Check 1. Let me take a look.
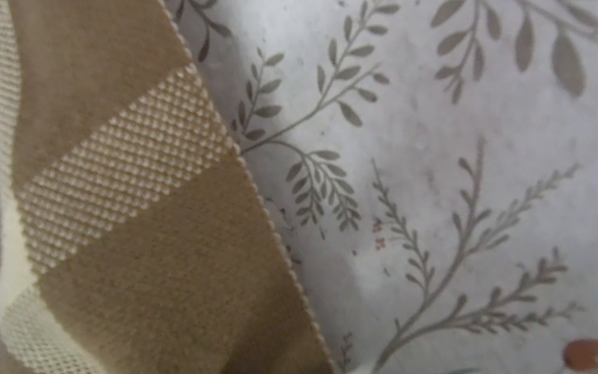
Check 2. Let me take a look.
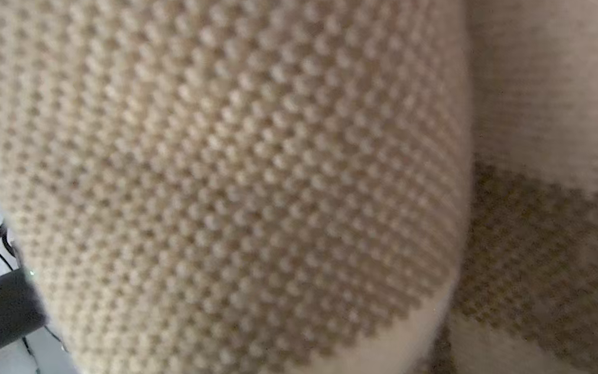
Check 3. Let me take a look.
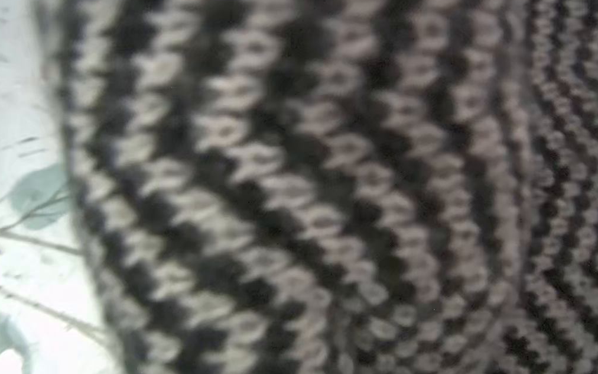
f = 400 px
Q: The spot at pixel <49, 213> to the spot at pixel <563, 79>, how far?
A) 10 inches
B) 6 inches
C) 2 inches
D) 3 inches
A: B
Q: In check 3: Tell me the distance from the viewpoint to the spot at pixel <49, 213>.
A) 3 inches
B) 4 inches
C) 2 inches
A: B
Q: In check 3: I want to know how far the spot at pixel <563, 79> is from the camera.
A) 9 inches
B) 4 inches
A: B
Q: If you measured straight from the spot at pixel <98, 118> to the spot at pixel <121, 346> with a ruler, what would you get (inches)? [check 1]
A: 2 inches.
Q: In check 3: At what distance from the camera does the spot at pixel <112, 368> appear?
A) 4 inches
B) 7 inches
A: A
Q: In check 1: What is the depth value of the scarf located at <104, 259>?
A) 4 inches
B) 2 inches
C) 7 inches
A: A
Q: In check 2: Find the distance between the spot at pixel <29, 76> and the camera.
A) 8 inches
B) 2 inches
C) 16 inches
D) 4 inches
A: B
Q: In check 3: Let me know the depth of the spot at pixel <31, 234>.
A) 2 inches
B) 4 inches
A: B
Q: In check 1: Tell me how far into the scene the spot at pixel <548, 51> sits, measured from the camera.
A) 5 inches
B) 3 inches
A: B
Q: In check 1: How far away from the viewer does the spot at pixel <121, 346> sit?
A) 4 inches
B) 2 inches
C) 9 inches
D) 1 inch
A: A
